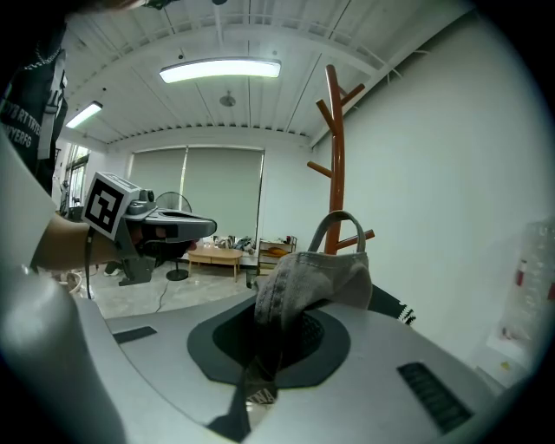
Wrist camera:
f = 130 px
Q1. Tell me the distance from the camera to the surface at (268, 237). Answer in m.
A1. The camera is separated from the surface at (268, 237) by 2.67 m.

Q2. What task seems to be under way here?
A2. Someone seems to be using handheld grippers to handle a grey fabric item near a coat rack, perhaps to hang it up.

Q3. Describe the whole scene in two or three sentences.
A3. A wide-angle view shows a bright white room with a grey fabric item with a loop in front of the camera and a reddish-brown wooden stand with pegs behind it. On the left, a person's arm is by a handheld device with a black-and-white marker on it. A low wooden table, a fan and pale window blinds are in the background.

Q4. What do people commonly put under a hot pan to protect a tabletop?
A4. A trivet

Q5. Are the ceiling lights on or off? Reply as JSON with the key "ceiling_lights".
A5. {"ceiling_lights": "on"}

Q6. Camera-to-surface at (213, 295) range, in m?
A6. The range from the camera to the surface at (213, 295) is 1.59 m.

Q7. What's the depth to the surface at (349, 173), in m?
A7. The surface at (349, 173) has a depth from the camera of 1.49 m.

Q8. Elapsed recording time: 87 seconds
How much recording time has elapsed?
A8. The elapsed recording time is 87 seconds.

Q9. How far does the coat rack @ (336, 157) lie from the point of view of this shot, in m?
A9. Along the camera's viewing axis, the coat rack @ (336, 157) is 0.28 m out.

